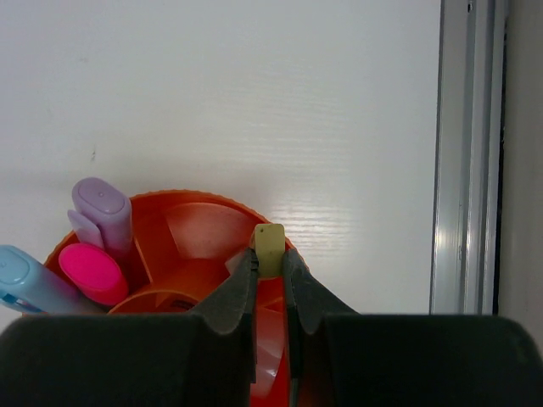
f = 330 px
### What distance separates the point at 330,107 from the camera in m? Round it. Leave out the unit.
0.27

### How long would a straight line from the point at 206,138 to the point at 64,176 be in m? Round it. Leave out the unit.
0.11

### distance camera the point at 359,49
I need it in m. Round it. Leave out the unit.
0.27

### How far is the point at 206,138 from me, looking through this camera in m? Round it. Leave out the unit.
0.26

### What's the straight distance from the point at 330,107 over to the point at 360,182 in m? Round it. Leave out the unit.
0.07

